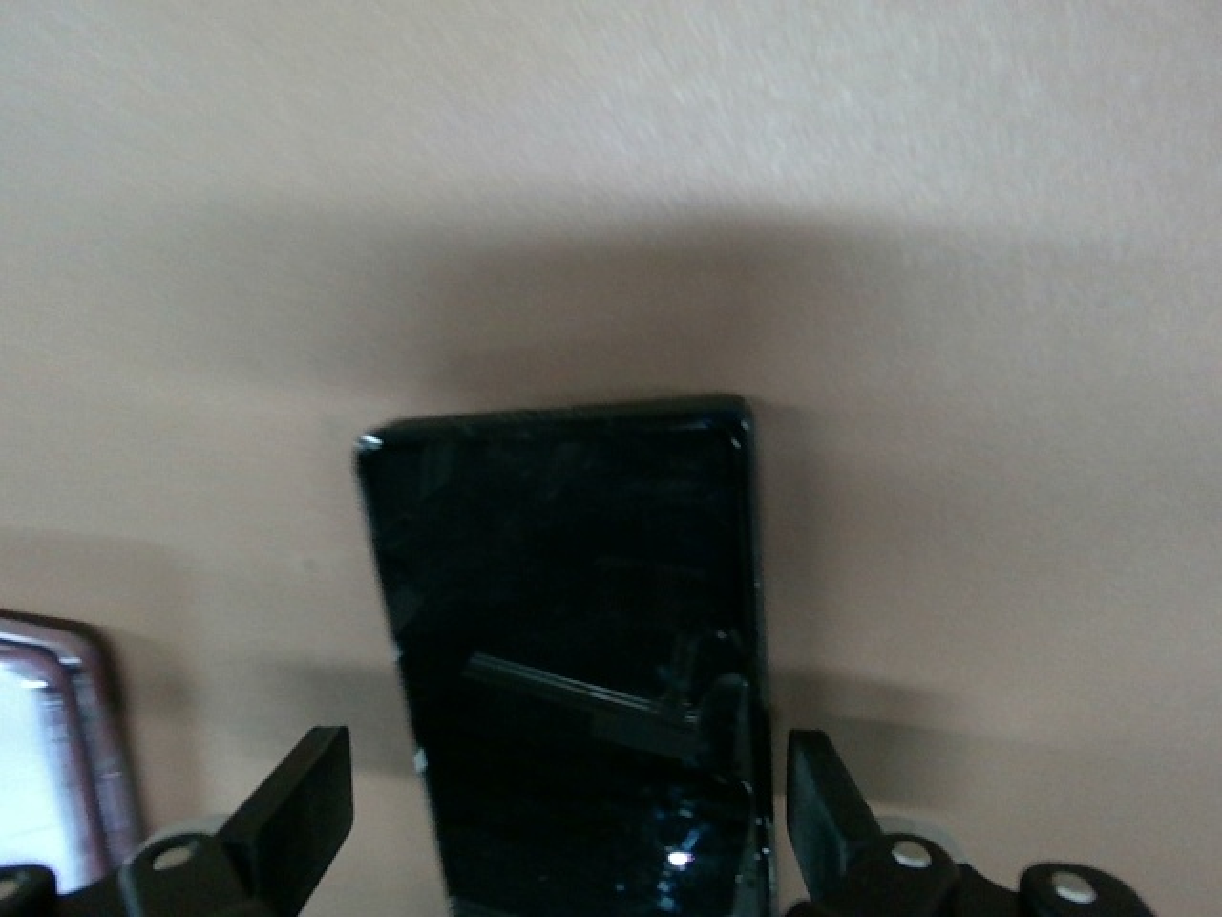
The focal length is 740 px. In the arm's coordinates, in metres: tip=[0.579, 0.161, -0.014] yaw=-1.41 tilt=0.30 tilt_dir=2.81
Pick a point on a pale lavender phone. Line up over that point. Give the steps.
Pale lavender phone: at (48, 736)
Spot straight below the gripper: (570, 746)
Offset right in the picture ≈ -0.109 m
Offset up in the picture ≈ 0.009 m
Picture right, in the arm's axes = (cos(yaw), sin(yaw)) = (cos(-1.41), sin(-1.41)) = (0.160, -0.987)
Picture up, in the arm's axes = (-sin(yaw), cos(yaw)) = (0.987, 0.160)
Move = offset right × picture right + offset up × picture up = -0.109 × (0.160, -0.987) + 0.009 × (0.987, 0.160) = (-0.009, 0.109) m
Goal = tip + move = (0.579, 0.161) + (-0.009, 0.109) = (0.570, 0.270) m
Distance to move = √((-0.009)² + 0.109²) = 0.109 m
Lined up to begin with (within 0.02 m)? 0.109 ≥ 0.02, so no
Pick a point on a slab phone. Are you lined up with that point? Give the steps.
Slab phone: at (566, 631)
Spot straight below the gripper: (570, 746)
Offset right in the picture ≈ 0.005 m
Offset up in the picture ≈ 0.042 m
Picture right, in the arm's axes = (cos(yaw), sin(yaw)) = (cos(-1.41), sin(-1.41)) = (0.160, -0.987)
Picture up, in the arm's axes = (-sin(yaw), cos(yaw)) = (0.987, 0.160)
Move = offset right × picture right + offset up × picture up = 0.005 × (0.160, -0.987) + 0.042 × (0.987, 0.160) = (0.042, 0.002) m
Goal = tip + move = (0.579, 0.161) + (0.042, 0.002) = (0.621, 0.163) m
Distance to move = √(0.042² + 0.002²) = 0.042 m
Lined up (within 0.02 m)? 0.042 ≥ 0.02, so no
